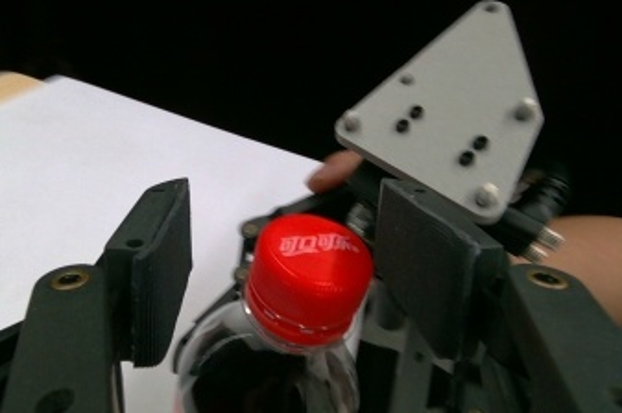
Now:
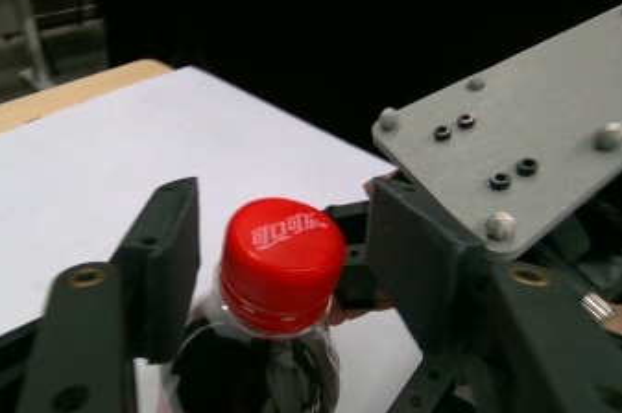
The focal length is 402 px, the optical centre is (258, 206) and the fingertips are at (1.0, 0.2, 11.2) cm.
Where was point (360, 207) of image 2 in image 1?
[308, 203]
